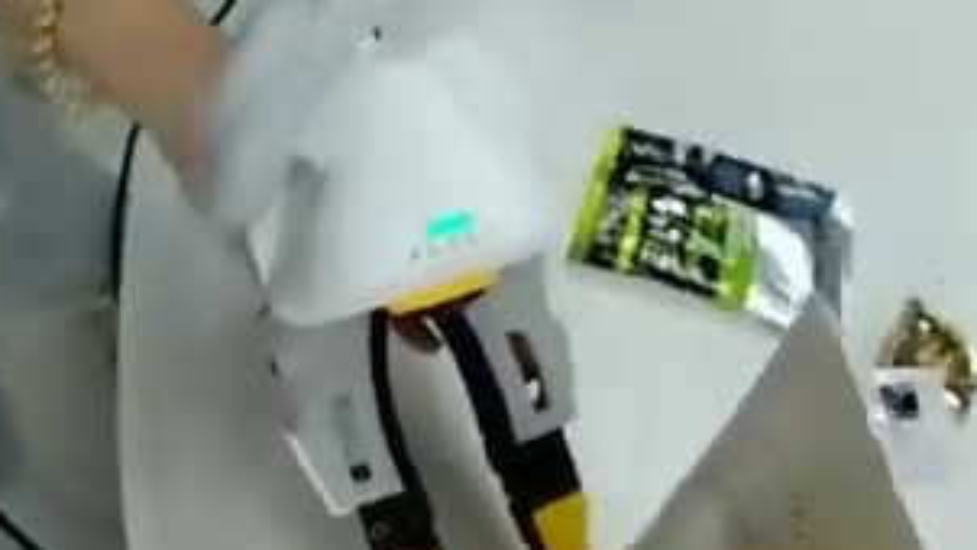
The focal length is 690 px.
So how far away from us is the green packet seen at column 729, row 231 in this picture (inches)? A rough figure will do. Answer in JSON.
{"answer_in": 15}
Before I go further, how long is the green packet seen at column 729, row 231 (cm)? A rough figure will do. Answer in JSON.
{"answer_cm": 16}
